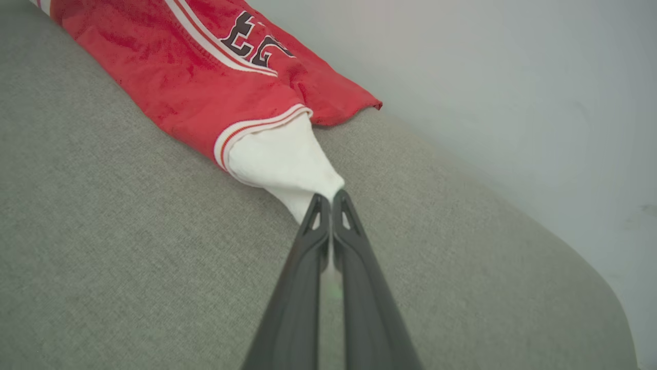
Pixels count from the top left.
point-to-point distance the surface at (250, 92)–the surface at (587, 71): 16.1 in.
depth offset the surface at (564, 197) relative to the surface at (386, 121): 3.2 in.
camera-nearest of the surface at (382, 44) and the surface at (356, 103): The surface at (356, 103).
